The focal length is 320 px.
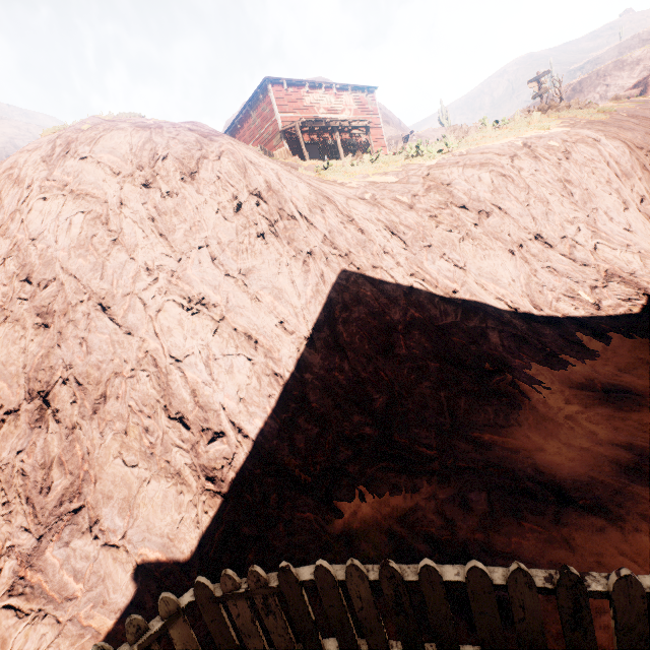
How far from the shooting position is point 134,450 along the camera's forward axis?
4.25 m

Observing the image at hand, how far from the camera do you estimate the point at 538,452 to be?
4000 millimetres

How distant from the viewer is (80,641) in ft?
10.3

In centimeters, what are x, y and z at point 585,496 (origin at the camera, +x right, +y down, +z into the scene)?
(263, 173, 328)

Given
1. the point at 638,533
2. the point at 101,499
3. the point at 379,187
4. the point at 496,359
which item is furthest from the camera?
the point at 379,187

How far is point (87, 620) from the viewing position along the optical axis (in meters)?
3.27

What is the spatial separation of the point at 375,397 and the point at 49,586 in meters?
4.28

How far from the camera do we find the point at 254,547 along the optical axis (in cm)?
362

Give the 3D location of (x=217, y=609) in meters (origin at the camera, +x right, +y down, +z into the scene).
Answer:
(-0.81, 2.16, 2.46)

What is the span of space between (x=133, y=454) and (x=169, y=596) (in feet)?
7.58

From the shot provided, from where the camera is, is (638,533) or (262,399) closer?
(638,533)

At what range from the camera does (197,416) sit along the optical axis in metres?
4.48

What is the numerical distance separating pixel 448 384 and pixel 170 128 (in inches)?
298

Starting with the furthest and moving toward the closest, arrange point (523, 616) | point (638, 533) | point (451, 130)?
point (451, 130) → point (638, 533) → point (523, 616)

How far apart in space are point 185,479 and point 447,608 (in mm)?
3229

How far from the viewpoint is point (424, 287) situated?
6.14 meters

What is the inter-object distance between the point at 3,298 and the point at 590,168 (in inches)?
493

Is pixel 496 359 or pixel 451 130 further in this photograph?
pixel 451 130

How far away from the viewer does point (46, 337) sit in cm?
505

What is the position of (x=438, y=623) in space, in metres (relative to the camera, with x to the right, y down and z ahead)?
(0.75, 1.97, 2.15)

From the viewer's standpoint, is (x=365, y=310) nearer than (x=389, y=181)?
Yes

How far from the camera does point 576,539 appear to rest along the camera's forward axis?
2.93 meters

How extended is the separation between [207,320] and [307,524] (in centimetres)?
323
